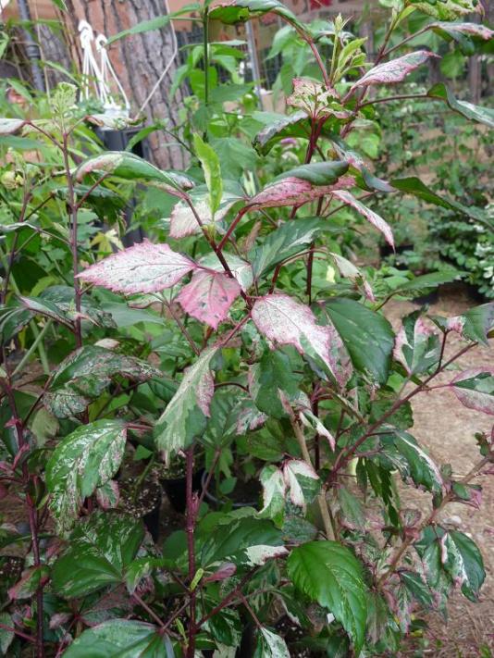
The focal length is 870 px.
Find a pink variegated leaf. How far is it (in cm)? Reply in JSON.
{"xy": [140, 269], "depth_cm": 70.6}
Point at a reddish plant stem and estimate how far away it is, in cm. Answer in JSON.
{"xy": [73, 236], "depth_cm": 91.4}
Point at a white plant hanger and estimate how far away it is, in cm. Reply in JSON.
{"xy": [101, 74], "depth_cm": 210.9}
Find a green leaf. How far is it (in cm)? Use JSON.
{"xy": [133, 171], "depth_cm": 76.8}
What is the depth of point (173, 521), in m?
1.507
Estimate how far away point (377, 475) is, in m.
0.940
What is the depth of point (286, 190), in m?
0.712
